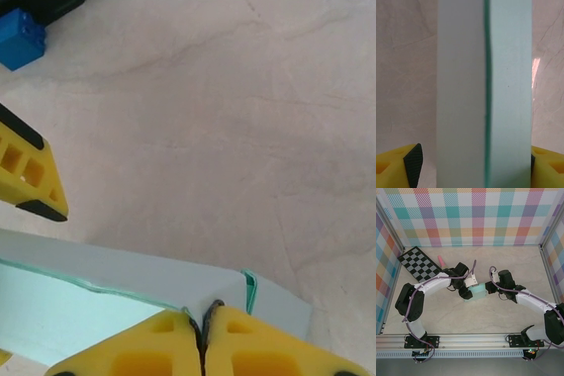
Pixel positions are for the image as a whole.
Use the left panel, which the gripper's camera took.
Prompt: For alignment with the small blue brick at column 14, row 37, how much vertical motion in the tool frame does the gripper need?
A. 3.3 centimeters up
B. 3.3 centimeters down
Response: A

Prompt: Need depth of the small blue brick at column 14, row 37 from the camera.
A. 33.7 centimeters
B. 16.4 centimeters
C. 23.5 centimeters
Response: A

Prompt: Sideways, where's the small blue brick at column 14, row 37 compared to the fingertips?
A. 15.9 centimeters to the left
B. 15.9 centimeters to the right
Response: A

